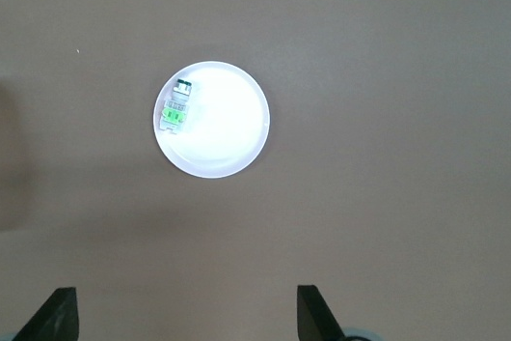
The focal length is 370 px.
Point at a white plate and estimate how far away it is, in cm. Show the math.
Position in the image: (222, 138)
Opposite edges: (153, 119), (269, 119)
Apparent span = 269 - 153 = 116 px
Physical span ≈ 18.5 cm
Depth = focal length × physical span / apparent span = 370 × 18.5 / 116 = 59.0 cm
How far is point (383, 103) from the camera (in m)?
0.605
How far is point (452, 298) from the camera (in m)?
0.648
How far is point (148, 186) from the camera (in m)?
0.623
